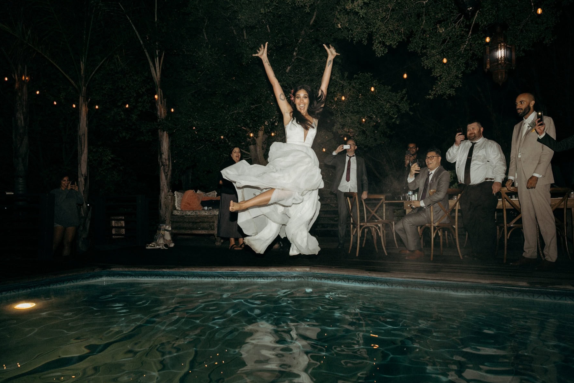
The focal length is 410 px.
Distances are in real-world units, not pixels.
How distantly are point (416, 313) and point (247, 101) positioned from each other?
6.01 m

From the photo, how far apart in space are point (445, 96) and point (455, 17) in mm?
1651

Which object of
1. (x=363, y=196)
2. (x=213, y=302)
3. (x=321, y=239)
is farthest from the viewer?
(x=321, y=239)

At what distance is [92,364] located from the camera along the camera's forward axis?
2624 mm

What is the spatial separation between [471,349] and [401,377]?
2.47ft

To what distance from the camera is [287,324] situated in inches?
137

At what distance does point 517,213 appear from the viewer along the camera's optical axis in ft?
22.7

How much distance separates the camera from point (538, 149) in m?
5.14

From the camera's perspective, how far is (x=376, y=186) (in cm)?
2448

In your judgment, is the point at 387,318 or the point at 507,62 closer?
the point at 387,318

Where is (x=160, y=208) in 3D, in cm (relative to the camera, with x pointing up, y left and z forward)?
(-40, 289, 932)

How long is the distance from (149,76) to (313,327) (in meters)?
12.9

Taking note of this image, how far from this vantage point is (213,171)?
1480 centimetres

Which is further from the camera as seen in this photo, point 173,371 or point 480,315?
point 480,315

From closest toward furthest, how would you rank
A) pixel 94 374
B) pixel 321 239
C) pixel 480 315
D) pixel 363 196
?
pixel 94 374
pixel 480 315
pixel 363 196
pixel 321 239

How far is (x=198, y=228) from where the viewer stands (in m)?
9.64

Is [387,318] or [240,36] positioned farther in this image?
[240,36]

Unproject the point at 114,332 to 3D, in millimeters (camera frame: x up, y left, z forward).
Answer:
(-1139, 1402, 3306)

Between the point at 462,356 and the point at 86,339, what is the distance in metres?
2.75

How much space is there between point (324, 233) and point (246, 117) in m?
5.16

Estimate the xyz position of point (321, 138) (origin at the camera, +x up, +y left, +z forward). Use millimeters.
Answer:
(1807, -1177, 13816)

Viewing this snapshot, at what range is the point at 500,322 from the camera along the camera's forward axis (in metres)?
3.39

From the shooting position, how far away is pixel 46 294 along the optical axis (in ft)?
15.4
